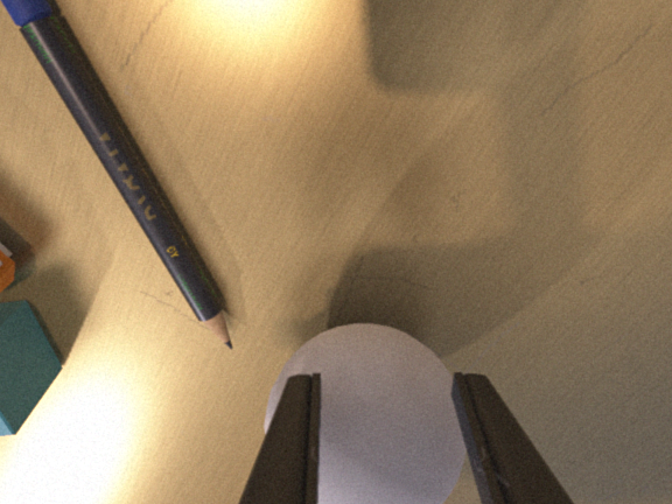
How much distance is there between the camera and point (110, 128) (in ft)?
0.347

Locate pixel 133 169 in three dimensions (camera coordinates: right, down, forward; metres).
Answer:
(-0.046, -0.019, 0.110)

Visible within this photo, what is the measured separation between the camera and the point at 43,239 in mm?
126

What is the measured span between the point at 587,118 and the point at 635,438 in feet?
0.369

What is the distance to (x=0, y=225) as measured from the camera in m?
0.124

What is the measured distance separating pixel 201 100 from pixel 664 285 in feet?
0.421

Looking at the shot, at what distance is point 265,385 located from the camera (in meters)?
0.151

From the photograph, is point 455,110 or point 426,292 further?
point 426,292

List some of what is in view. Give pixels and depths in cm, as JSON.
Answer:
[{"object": "cube", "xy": [0, 370], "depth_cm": 12.3}, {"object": "pen", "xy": [106, 139], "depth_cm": 10.6}, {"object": "ball", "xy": [379, 426], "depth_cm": 10.0}]

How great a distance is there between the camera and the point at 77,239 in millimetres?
126

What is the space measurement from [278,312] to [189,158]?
49mm

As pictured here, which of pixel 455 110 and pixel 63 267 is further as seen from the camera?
pixel 63 267

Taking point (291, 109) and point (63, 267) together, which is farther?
point (63, 267)

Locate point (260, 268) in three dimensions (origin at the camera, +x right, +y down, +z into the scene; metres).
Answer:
(-0.020, 0.004, 0.130)

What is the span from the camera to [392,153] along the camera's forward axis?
11.4 centimetres

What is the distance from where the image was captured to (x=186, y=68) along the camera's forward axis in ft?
0.344

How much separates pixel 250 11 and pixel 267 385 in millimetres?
105

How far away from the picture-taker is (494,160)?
0.377 feet
